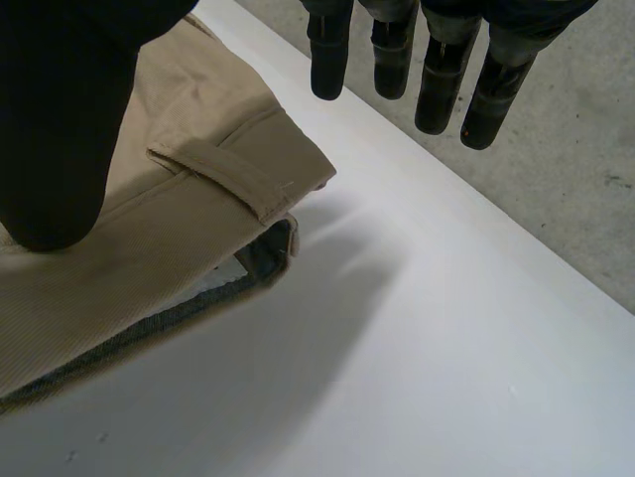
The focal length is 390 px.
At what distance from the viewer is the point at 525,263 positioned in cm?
45.3

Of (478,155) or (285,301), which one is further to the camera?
(478,155)

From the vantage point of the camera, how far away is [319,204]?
0.36 metres

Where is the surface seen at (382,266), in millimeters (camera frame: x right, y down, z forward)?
(59, 27, 336)

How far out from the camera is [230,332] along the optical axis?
24.0cm

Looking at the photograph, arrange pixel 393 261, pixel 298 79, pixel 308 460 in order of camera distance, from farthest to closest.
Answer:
pixel 298 79, pixel 393 261, pixel 308 460

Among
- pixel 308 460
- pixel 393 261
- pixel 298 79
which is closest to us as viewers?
pixel 308 460

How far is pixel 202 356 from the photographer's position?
223 mm

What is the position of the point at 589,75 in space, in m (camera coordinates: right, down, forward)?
(0.313, -0.182, 0.439)

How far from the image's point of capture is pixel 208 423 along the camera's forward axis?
0.660 feet

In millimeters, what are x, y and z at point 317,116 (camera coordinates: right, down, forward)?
(4, -142, 468)

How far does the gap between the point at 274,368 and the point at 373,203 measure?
0.21 m

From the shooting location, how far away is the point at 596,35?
0.43m

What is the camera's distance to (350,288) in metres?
0.30

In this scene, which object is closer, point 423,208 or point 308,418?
point 308,418

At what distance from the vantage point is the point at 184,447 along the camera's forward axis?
7.47 inches

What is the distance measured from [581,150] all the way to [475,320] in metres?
0.28

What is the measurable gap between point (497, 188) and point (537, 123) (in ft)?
0.30

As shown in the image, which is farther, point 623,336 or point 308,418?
point 623,336

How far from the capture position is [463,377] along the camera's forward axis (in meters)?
0.30

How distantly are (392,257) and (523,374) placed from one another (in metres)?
0.15

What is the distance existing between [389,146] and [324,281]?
0.26 meters

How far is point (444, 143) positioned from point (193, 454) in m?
0.48
